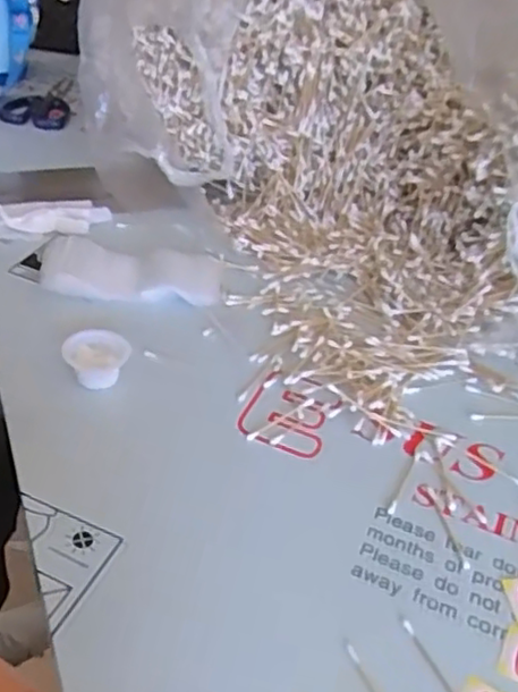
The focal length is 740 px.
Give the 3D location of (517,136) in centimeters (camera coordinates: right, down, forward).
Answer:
(22.6, -18.2, 68.7)

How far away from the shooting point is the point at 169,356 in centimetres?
64.1

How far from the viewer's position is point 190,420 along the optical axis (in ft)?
1.94

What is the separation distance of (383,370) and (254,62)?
396 mm

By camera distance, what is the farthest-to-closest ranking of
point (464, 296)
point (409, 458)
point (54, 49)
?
point (54, 49)
point (464, 296)
point (409, 458)

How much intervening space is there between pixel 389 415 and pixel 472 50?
52.2 centimetres

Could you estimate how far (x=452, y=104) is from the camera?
83.4 centimetres

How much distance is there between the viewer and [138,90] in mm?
817

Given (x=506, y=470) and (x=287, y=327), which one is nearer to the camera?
(x=506, y=470)

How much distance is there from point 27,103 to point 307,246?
1.590 ft

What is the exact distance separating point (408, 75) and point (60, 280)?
451 mm

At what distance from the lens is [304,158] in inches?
33.24

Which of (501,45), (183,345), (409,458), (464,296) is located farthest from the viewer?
(501,45)

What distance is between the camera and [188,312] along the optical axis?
0.69 meters

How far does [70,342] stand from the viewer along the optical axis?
0.60 meters

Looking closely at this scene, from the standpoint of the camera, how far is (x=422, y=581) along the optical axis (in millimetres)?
493

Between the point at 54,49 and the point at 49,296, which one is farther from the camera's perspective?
the point at 54,49

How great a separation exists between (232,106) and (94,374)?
0.38m

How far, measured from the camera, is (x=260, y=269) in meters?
0.76

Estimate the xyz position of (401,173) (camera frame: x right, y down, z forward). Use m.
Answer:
(0.156, -0.188, 0.848)

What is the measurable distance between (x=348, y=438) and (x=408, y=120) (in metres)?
0.42

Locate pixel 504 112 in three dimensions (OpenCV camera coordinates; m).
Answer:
(0.226, -0.213, 0.724)

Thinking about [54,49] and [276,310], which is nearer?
[276,310]
